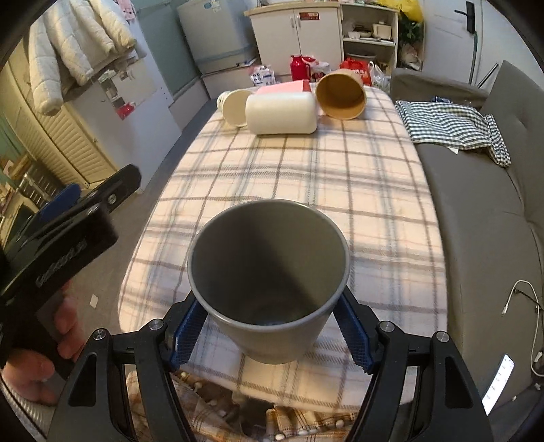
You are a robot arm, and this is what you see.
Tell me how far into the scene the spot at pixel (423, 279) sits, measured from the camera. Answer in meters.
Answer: 0.169m.
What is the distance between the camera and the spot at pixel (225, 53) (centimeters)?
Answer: 128.0cm.
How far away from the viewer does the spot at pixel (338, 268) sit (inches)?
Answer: 3.6in.
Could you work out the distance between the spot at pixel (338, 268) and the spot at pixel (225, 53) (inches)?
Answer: 76.9in.
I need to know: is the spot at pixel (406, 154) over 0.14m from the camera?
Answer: Yes.
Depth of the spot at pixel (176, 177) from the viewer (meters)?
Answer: 0.315m.
